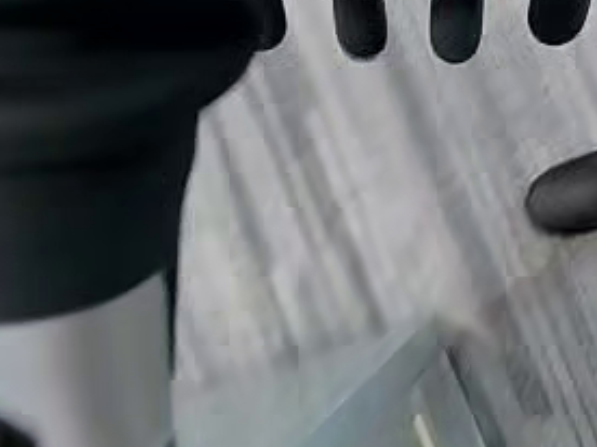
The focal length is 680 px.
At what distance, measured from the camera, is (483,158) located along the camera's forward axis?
1.908 feet

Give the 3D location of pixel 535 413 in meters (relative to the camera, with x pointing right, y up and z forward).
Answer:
(0.206, -0.167, 0.579)

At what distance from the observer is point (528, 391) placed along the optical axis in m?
0.579

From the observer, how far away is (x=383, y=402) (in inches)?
18.36

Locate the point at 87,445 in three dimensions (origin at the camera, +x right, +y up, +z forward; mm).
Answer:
(-22, -23, 77)

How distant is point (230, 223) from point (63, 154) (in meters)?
0.632

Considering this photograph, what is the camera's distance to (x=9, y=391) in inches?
2.77

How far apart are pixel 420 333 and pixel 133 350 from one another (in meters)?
0.529

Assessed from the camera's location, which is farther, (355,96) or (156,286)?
(355,96)

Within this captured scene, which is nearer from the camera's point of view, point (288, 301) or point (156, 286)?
point (156, 286)

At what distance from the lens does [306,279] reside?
0.660 meters

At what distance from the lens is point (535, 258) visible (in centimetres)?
56.9

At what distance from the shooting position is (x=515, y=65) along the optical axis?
22.20 inches

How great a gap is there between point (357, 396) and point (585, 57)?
0.338 meters

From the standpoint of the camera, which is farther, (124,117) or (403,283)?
(403,283)

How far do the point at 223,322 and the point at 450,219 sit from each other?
0.831ft

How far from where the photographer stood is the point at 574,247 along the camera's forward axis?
55.5 cm

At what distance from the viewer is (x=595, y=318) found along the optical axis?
0.551m

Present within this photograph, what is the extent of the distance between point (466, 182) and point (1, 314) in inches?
21.82

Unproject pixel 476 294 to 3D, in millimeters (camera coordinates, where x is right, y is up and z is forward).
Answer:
(158, -64, 593)

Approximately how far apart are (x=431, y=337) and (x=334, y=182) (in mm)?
169
